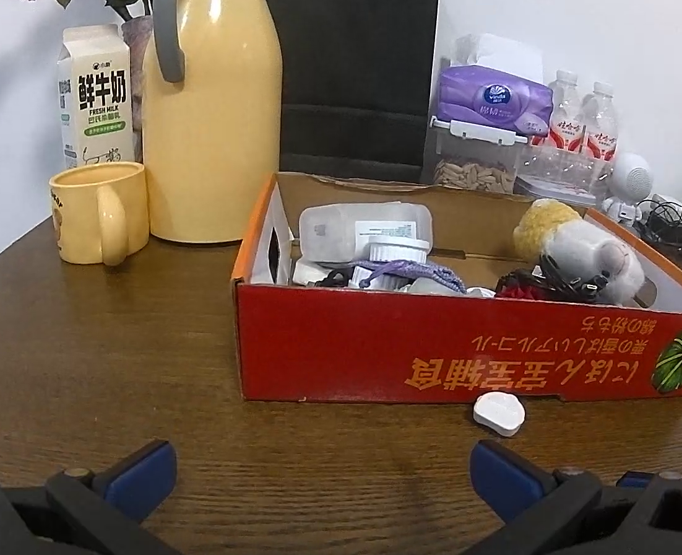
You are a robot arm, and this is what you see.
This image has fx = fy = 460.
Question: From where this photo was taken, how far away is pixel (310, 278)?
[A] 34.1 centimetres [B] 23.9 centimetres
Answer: [A] 34.1 centimetres

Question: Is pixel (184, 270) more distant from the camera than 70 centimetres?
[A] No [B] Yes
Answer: [A] No

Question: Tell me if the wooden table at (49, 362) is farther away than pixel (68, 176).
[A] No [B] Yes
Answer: [A] No

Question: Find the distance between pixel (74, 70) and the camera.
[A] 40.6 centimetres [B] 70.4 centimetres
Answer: [A] 40.6 centimetres

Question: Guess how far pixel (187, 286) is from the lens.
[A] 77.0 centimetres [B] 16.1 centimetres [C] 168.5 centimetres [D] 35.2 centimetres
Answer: [D] 35.2 centimetres

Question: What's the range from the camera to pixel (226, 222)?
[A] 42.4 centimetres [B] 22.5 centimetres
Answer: [A] 42.4 centimetres

